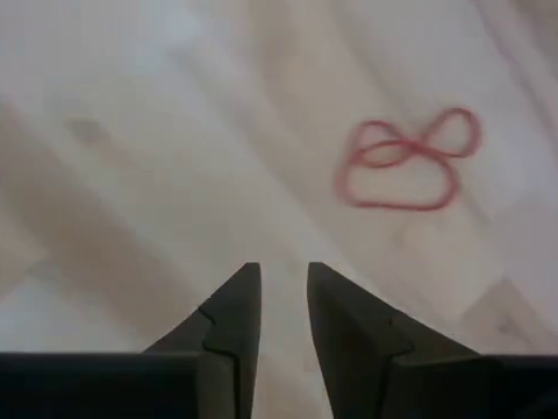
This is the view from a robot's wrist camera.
What distance separates the point at [207, 251] from the camera?
A) 13.2 inches
B) 4.4 inches
C) 7.6 inches
D) 23.0 inches

C

Estimate the distance between the camera and the point at [37, 292].
A) 6.9 inches
B) 10.7 inches

A

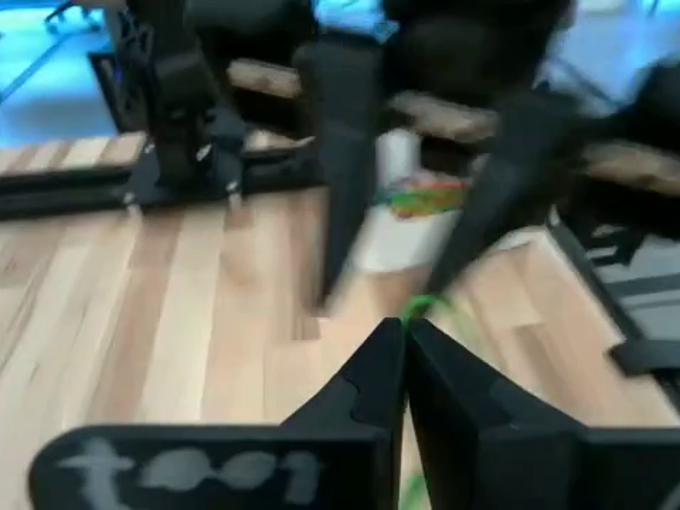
What distance separates the point at [227, 361] from the camera?
A) 8.3 inches
B) 14.0 inches

B

Estimate the distance between the camera and the point at [575, 288].
A) 61.2 inches
B) 15.2 inches
C) 30.5 inches
D) 122.7 inches

B

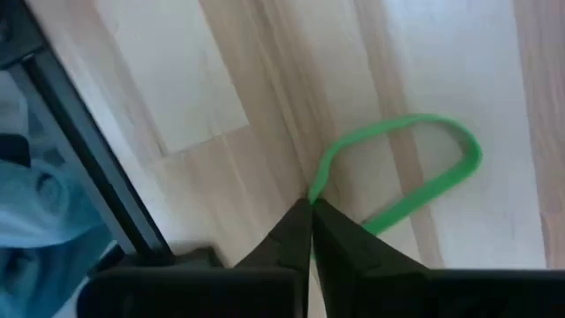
What distance separates the point at [107, 71] from the camera?
A) 3.5 inches
B) 10.5 inches
C) 6.1 inches
D) 18.3 inches

A

Estimate the distance between the camera and the point at [88, 134].
A) 1.5 inches
B) 3.8 inches
C) 2.4 inches

B

